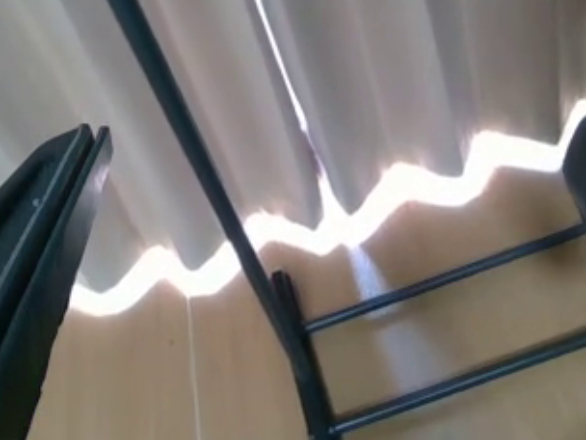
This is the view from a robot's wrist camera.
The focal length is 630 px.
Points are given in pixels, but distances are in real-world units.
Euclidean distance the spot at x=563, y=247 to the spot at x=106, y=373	29 in
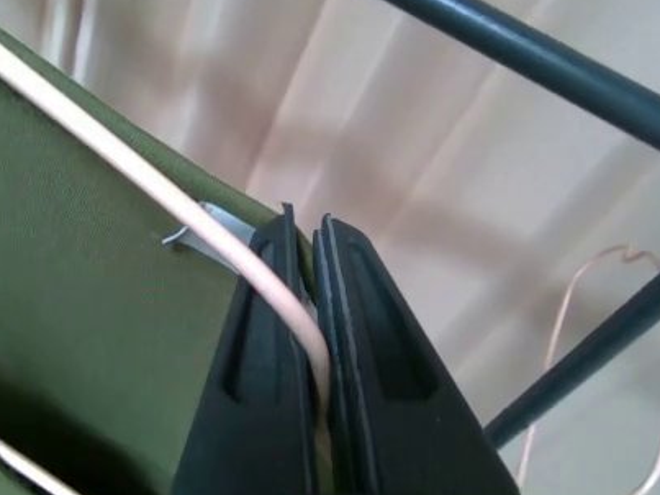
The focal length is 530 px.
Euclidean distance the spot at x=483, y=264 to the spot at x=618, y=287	6 in
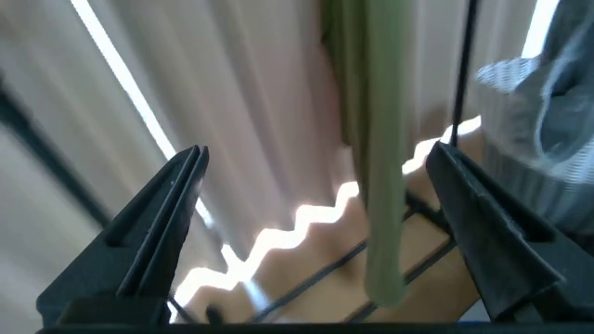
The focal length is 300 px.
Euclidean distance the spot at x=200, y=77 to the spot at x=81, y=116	9 in
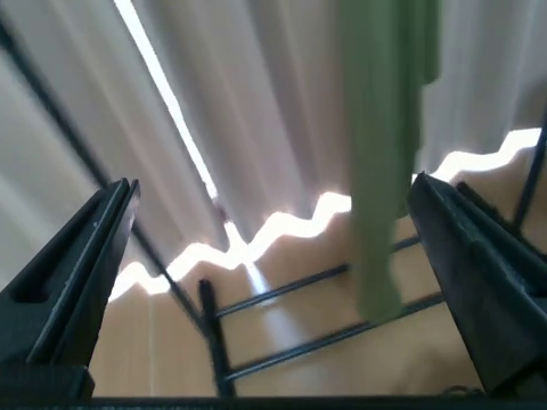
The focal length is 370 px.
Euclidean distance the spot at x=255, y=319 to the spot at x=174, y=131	19 in
